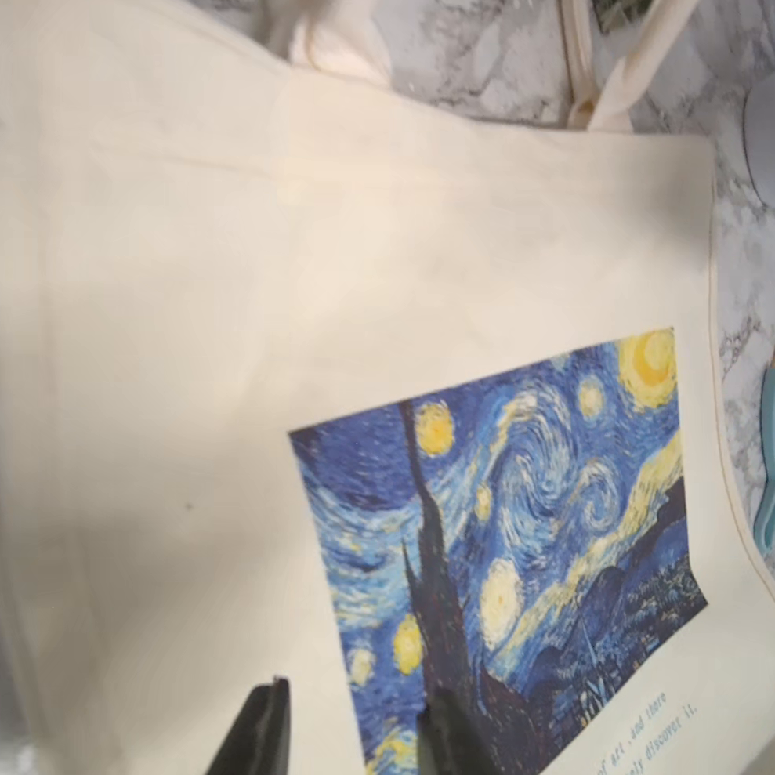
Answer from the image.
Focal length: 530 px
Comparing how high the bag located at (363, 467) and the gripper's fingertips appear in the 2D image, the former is higher.
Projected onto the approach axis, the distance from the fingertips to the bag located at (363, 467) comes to 0.07 meters.
